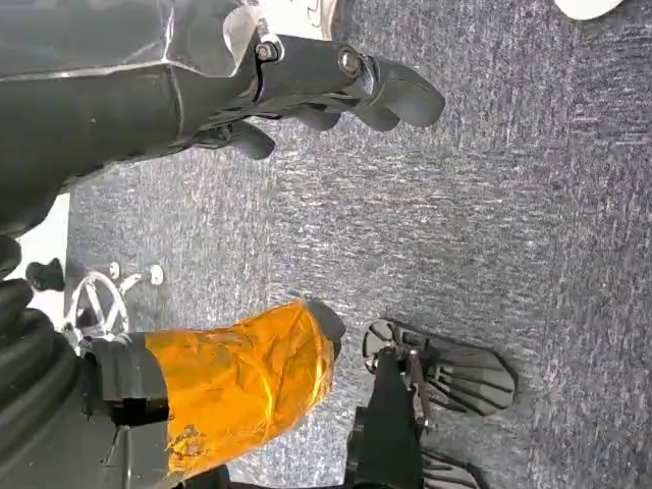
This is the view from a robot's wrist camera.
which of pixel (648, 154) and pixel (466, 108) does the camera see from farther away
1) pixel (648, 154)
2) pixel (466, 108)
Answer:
2) pixel (466, 108)
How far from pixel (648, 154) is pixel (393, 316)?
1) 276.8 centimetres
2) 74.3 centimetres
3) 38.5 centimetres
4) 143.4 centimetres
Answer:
3) 38.5 centimetres
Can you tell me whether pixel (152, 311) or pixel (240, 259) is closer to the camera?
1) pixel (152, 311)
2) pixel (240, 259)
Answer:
2) pixel (240, 259)
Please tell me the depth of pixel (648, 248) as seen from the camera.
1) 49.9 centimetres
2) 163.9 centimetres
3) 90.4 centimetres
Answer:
1) 49.9 centimetres
